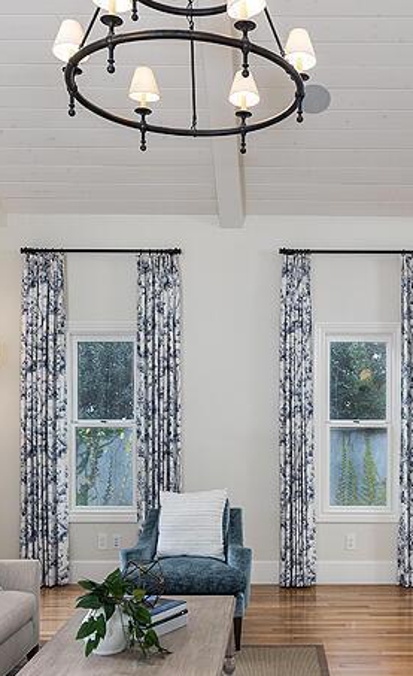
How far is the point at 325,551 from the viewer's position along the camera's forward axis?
7382mm

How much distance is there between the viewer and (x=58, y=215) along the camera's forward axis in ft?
24.7

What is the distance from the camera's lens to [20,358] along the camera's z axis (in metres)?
7.49

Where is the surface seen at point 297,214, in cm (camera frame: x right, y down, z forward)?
(70, -96, 737)

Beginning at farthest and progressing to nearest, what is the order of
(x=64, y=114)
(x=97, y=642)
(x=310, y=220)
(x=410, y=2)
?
1. (x=310, y=220)
2. (x=64, y=114)
3. (x=410, y=2)
4. (x=97, y=642)

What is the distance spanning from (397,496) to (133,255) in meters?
2.76

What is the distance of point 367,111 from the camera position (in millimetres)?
6093

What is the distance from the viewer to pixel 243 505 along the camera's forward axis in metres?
7.41

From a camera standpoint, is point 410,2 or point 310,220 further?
point 310,220

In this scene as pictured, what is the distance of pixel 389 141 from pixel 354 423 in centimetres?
226

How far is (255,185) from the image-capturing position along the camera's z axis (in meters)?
6.99

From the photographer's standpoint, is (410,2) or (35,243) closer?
(410,2)

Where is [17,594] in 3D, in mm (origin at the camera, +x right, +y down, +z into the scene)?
(-980, 1335, 5155)

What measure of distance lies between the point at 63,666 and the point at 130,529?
12.2 ft

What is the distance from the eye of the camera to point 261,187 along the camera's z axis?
276 inches

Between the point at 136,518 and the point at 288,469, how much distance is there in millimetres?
1224

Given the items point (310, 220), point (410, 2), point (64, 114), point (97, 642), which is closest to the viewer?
point (97, 642)

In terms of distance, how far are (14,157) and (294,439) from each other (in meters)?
2.87

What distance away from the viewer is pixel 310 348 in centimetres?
737

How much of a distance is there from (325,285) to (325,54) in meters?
2.19

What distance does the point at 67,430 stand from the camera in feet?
24.9

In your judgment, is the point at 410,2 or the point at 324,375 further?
the point at 324,375

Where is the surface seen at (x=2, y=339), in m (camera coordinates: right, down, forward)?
(-1.56, 0.01, 7.54)
